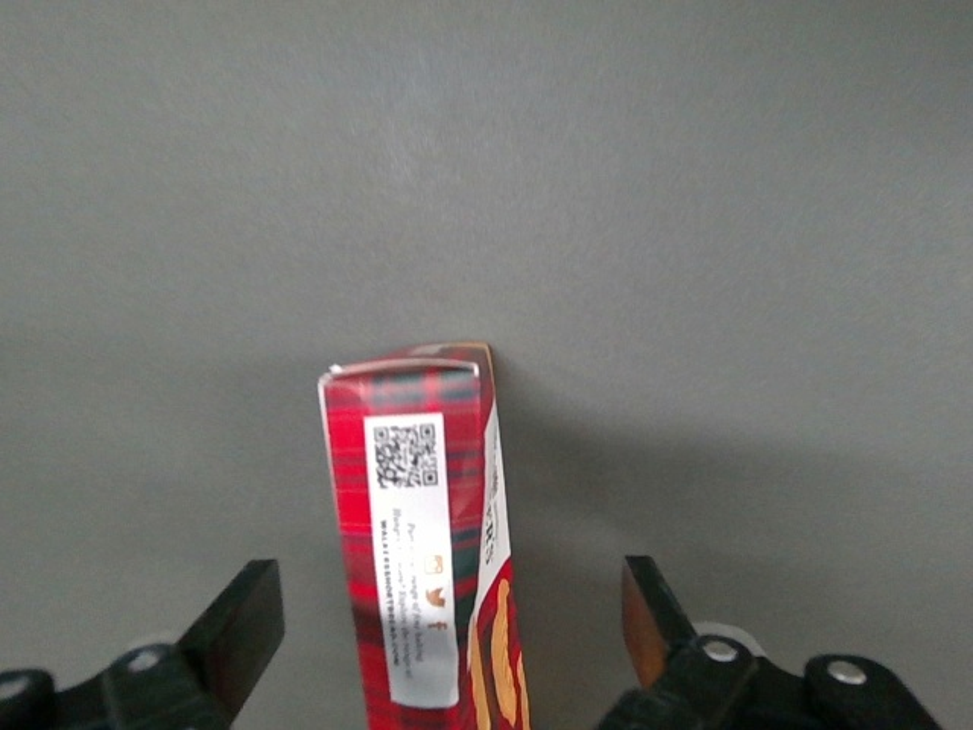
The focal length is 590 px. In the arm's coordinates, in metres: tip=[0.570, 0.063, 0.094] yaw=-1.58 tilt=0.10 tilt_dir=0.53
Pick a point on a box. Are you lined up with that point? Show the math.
Box: at (418, 533)
Where the gripper would land: (447, 561)
Gap right in the image: about -0.005 m
Gap up in the image: about 0.013 m
Image right, in the arm's axes = (cos(yaw), sin(yaw)) = (cos(-1.58), sin(-1.58)) = (-0.009, -1.000)
Image up, in the arm's axes = (-sin(yaw), cos(yaw)) = (1.000, -0.009)
Move = gap right * image right + gap up * image up = -0.005 * (-0.009, -1.000) + 0.013 * (1.000, -0.009) = (0.013, 0.005) m
New position = tip + move = (0.570, 0.063) + (0.013, 0.005) = (0.583, 0.068) m
Distance to move = sqrt(0.013^2 + 0.005^2) = 0.014 m
Lined up (within 0.02 m)? 0.014 < 0.02, so yes
